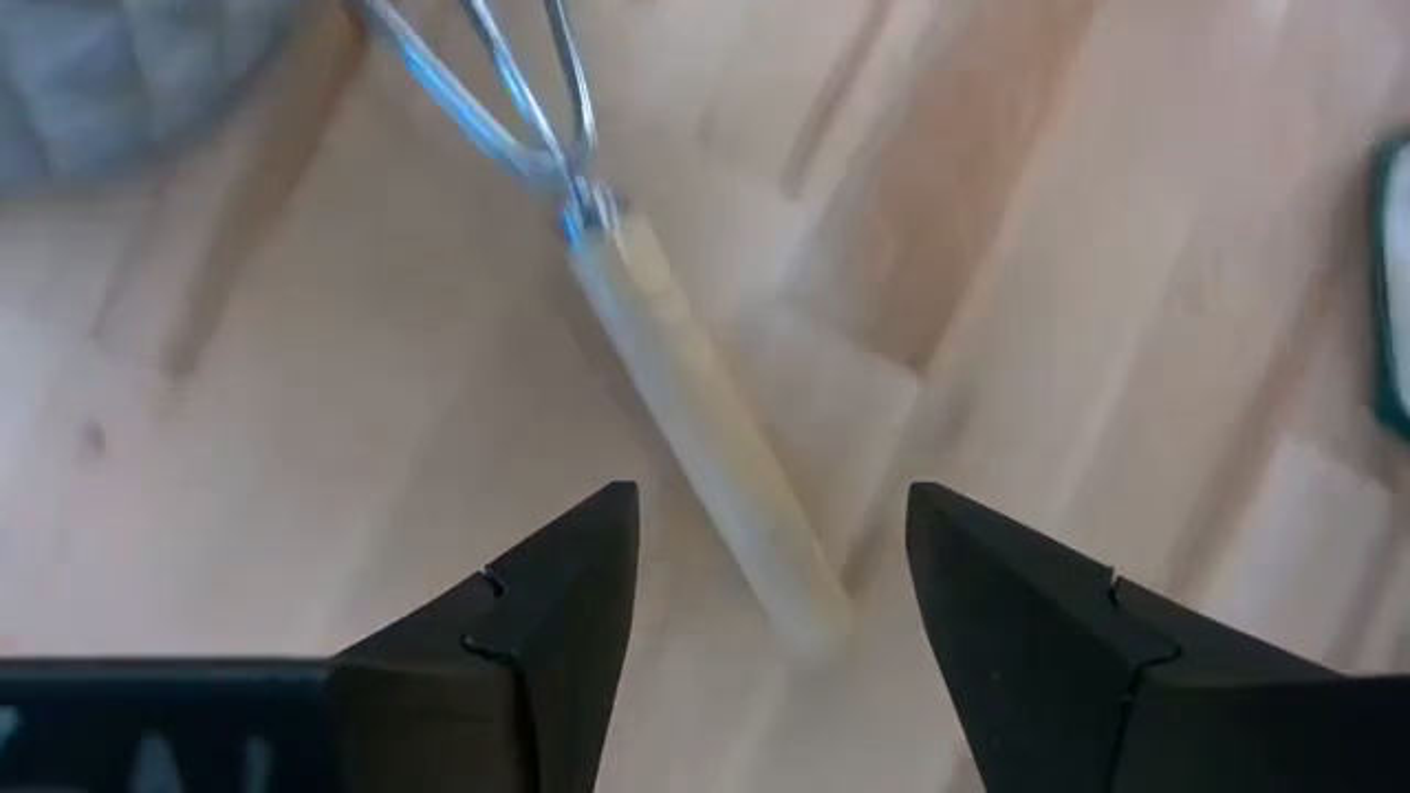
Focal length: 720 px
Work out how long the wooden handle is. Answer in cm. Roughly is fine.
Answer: approx. 9 cm
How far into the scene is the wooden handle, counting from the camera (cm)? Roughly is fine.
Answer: approx. 14 cm
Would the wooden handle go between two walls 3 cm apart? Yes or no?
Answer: yes
